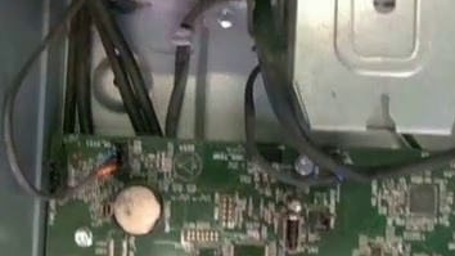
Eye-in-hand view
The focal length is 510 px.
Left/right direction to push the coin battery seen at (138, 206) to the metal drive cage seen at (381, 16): right.
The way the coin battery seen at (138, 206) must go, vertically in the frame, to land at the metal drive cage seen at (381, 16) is up.
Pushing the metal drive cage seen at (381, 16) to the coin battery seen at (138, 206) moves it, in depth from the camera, farther
